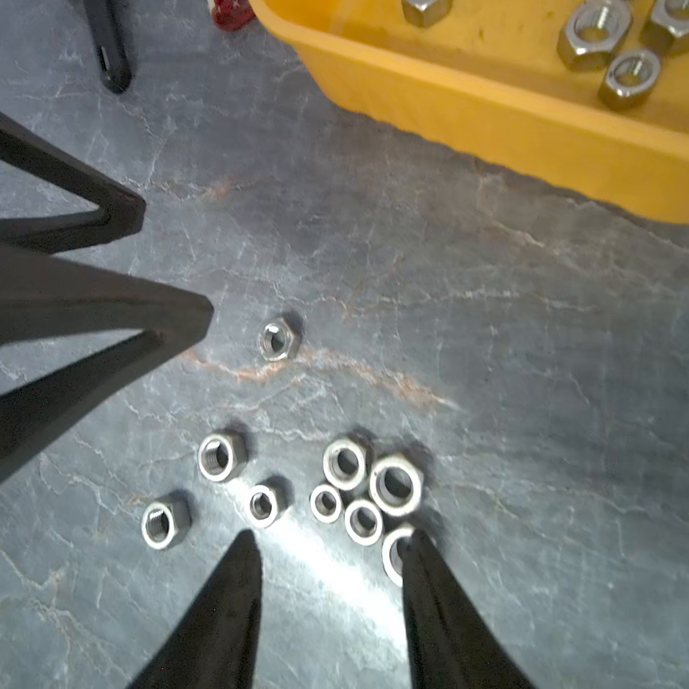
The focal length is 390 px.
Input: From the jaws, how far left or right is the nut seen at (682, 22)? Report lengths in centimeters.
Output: right by 13.8 cm
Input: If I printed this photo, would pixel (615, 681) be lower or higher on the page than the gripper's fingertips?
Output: lower
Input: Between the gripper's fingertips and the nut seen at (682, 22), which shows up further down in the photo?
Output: the gripper's fingertips
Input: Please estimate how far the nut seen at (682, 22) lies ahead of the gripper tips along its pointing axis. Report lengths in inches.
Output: 4.9 in
